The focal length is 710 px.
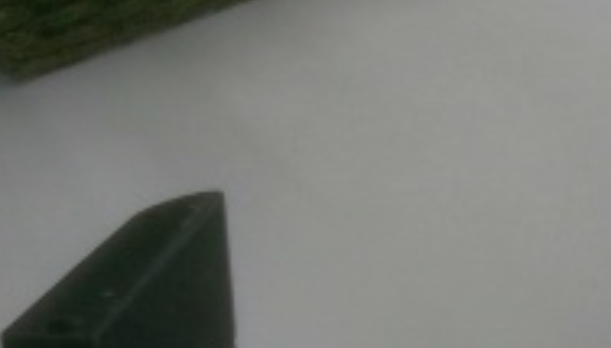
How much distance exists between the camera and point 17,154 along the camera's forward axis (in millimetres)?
334

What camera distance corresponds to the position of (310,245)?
26.6 centimetres

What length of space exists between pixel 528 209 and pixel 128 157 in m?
0.171

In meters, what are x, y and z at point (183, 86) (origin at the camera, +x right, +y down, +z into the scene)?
(-0.057, -0.042, 0.358)

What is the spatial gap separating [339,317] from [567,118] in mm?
140

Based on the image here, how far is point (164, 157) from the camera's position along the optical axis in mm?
318

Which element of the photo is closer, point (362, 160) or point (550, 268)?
point (550, 268)

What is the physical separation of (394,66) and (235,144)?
0.089 metres

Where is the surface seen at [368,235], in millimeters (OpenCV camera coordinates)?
(24, 23, 265)

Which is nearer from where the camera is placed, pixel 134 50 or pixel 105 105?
pixel 105 105

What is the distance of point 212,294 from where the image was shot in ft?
0.301

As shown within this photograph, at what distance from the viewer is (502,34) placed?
0.358 meters

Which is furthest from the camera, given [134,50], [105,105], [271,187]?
[134,50]

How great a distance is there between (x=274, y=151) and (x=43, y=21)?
0.461ft

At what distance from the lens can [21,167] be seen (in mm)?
327

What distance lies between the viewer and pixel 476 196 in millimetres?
271

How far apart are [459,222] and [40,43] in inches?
9.09

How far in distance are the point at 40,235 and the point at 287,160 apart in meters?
0.098

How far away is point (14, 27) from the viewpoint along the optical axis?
14.35 inches

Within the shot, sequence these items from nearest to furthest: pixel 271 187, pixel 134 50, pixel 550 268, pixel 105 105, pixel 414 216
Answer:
pixel 550 268
pixel 414 216
pixel 271 187
pixel 105 105
pixel 134 50

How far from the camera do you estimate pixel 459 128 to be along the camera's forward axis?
0.305 m

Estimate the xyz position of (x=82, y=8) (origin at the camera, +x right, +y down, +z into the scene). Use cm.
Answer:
(-10.7, -8.2, 37.4)

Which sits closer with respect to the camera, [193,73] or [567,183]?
[567,183]
